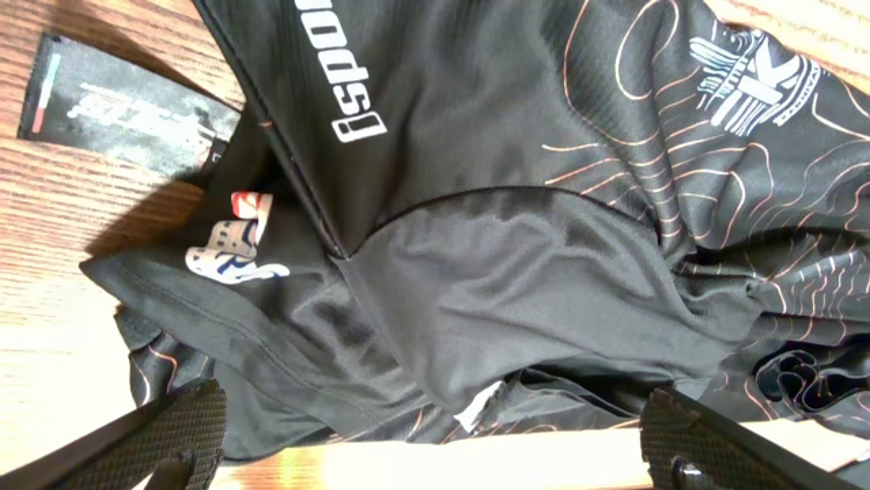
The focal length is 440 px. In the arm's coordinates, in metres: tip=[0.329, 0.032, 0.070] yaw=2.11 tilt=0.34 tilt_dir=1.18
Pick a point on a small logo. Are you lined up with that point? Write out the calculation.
Small logo: at (233, 255)
Going straight down, the gripper lands at: (391, 207)
Error right in the picture ~ -0.052 m
Error up in the picture ~ -0.006 m
Picture right, in the arm's axes = (cos(yaw), sin(yaw)) = (cos(2.11), sin(2.11)) = (-0.513, 0.858)
Picture up, in the arm's axes = (-sin(yaw), cos(yaw)) = (-0.858, -0.513)
Move = error right * picture right + error up * picture up = -0.052 * (-0.513, 0.858) + (-0.006) * (-0.858, -0.513) = (0.032, -0.042) m
New position = tip + move = (0.329, 0.032) + (0.032, -0.042) = (0.361, -0.010) m
Distance to move = sqrt(0.032**2 + (-0.042)**2) = 0.053 m
Lined up (within 0.02 m)? 0.053 >= 0.02, so no
